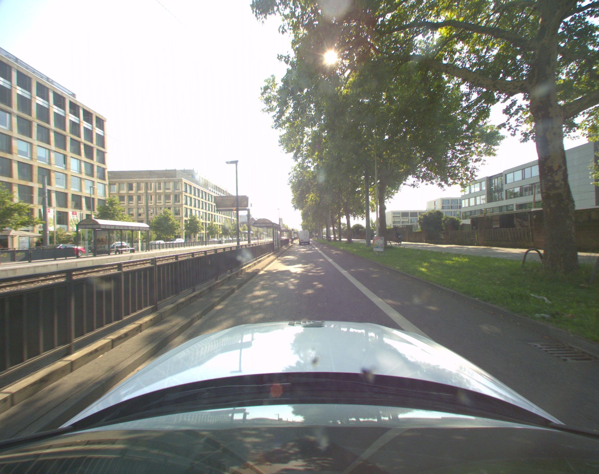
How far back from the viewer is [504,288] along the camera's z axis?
542 centimetres

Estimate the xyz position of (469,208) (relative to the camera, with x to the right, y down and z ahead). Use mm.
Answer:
(49618, -7952, 67216)

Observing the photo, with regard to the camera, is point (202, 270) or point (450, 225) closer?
point (202, 270)

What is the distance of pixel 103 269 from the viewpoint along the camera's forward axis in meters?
12.3

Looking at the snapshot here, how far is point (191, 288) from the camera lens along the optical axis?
5.31m

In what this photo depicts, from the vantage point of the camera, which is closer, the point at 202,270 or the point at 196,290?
the point at 196,290

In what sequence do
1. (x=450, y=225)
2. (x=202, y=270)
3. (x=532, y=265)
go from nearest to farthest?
(x=202, y=270)
(x=532, y=265)
(x=450, y=225)

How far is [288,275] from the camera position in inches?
354

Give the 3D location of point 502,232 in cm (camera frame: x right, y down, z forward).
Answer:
(1541, -25, 1736)

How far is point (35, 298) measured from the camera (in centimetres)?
464

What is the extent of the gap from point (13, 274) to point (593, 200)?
69.3 metres

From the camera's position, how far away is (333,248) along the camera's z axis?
25.9 m

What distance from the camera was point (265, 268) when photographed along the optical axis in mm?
11546

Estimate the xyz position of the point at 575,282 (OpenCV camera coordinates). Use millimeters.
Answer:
(6548, 1109, 5400)

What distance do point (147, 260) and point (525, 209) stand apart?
70626 mm

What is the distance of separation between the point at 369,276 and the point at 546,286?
440 centimetres

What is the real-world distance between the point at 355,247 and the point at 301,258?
8731 mm

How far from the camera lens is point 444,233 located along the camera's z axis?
81.2 ft

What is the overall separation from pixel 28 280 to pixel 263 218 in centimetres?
1394

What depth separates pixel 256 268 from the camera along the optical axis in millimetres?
10533

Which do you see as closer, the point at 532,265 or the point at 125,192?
the point at 532,265

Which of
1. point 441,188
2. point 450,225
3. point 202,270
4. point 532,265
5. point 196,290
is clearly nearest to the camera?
point 196,290

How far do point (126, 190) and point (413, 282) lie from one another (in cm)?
8265
